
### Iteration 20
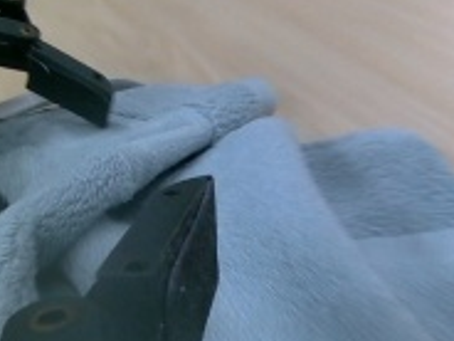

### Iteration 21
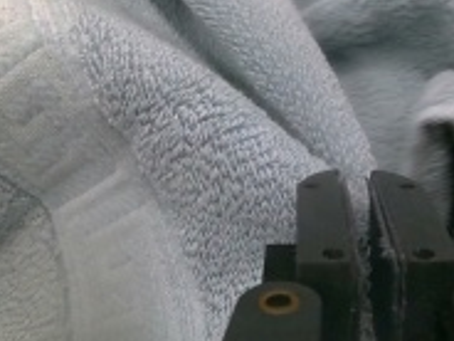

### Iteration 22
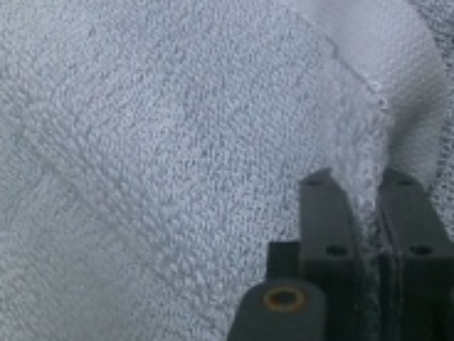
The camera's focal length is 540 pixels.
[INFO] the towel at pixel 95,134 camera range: 15.4 centimeters
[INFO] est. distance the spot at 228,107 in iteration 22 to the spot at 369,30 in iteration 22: 4.3 centimeters
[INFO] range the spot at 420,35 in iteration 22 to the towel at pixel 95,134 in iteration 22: 9.1 centimeters
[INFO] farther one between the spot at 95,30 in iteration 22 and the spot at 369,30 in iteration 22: the spot at 95,30 in iteration 22
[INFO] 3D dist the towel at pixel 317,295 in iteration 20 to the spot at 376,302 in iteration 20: 2.1 centimeters
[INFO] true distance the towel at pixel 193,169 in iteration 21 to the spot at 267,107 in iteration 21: 2.8 centimeters
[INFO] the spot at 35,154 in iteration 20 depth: 26.5 centimeters
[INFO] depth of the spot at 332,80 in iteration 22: 11.6 centimeters
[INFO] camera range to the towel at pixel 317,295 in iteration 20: 18.7 centimeters
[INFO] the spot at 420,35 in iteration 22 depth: 10.8 centimeters
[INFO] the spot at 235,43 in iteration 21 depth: 16.1 centimeters
